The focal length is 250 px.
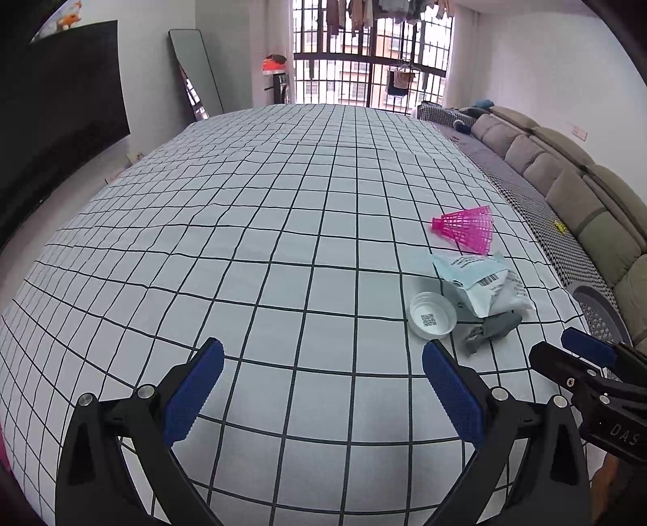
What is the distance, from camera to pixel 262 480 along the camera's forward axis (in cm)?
10.2

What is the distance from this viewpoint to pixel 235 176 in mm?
345

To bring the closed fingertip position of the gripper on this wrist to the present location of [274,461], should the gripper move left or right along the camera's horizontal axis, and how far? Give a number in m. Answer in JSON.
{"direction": "left", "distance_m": 0.029}

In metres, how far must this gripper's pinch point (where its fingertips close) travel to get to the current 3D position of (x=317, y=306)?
0.060

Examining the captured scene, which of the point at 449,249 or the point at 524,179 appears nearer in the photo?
the point at 449,249

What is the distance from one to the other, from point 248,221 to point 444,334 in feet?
0.734

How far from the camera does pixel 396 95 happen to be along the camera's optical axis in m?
2.588

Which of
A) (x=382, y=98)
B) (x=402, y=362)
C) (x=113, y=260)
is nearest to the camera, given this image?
(x=402, y=362)

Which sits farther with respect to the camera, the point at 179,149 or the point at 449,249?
the point at 179,149

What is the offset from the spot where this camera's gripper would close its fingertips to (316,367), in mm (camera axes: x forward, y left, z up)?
(25, 5, -29)

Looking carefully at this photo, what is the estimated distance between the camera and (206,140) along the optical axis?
0.514m

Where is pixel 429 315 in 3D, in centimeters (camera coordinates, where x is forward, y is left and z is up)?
(18.4, -8.4, -3.6)

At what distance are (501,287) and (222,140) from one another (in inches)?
23.66

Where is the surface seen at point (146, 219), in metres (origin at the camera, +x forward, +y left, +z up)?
(0.274, 0.247, 0.071)

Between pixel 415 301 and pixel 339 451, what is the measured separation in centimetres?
12.5

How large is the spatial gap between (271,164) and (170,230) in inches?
7.81

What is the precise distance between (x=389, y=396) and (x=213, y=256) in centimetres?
19.6

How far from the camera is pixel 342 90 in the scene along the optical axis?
2999 mm

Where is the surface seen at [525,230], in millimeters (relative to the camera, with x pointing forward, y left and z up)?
(284, -307, 62)

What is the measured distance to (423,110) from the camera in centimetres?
211.0

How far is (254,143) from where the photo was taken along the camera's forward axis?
45.7 centimetres

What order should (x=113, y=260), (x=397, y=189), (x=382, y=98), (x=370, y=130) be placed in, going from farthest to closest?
1. (x=382, y=98)
2. (x=370, y=130)
3. (x=397, y=189)
4. (x=113, y=260)

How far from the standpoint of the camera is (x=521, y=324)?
0.574ft

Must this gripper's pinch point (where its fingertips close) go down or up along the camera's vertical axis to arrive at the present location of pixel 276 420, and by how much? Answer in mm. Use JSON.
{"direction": "down", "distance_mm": 56}

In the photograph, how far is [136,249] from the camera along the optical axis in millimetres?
232

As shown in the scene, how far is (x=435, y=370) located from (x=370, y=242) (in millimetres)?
165
